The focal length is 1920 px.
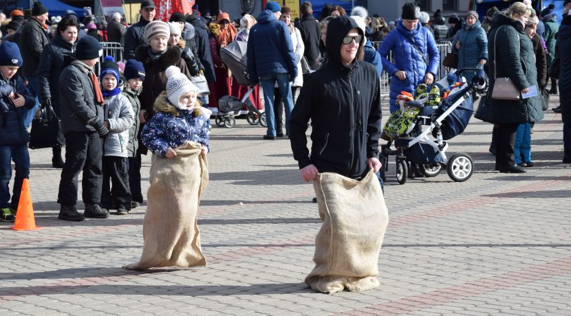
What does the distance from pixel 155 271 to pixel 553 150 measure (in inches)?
542

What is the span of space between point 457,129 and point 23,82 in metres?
5.44

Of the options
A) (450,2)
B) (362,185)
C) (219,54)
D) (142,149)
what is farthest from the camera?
(450,2)

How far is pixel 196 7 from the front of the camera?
7653cm

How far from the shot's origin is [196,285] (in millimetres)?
13195

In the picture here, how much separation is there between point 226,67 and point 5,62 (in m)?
16.1

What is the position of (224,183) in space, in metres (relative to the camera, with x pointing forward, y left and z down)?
(22.65, 0.72, 0.30)

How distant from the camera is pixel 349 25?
12.7 meters

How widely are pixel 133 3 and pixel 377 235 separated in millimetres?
37510

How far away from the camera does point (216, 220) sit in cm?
1812

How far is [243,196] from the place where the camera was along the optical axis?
20.9m

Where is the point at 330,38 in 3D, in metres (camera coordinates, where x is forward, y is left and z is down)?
(12.82, -0.30, -0.80)

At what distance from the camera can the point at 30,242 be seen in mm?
16460

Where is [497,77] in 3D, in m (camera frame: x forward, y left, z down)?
(23.15, -2.56, -0.98)

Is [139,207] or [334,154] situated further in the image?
[139,207]

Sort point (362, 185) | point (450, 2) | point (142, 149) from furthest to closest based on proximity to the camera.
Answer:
1. point (450, 2)
2. point (142, 149)
3. point (362, 185)

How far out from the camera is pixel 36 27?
89.0ft

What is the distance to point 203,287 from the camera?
42.9 feet

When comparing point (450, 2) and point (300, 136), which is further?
point (450, 2)

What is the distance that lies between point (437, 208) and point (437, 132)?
10.6ft

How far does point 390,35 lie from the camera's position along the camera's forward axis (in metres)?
22.9

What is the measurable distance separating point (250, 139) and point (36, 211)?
37.4 feet

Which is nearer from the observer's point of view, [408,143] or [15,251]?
[15,251]
